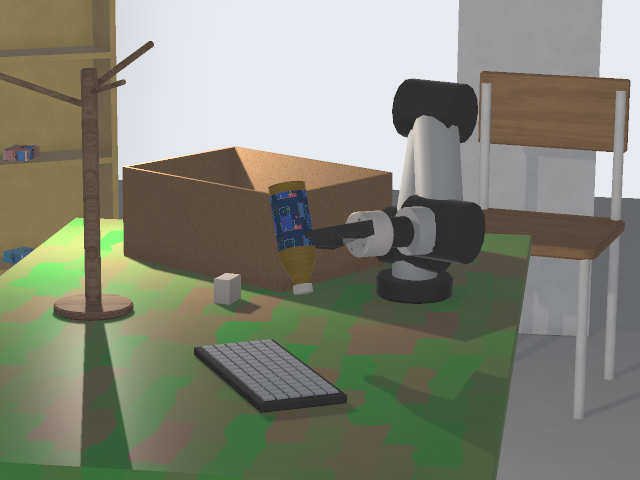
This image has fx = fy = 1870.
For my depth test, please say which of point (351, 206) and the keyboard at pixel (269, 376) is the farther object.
point (351, 206)
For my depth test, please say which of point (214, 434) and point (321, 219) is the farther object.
point (321, 219)
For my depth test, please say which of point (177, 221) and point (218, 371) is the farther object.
point (177, 221)
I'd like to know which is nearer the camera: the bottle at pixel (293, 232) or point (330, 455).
point (330, 455)
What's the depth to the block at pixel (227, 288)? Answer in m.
3.15 m
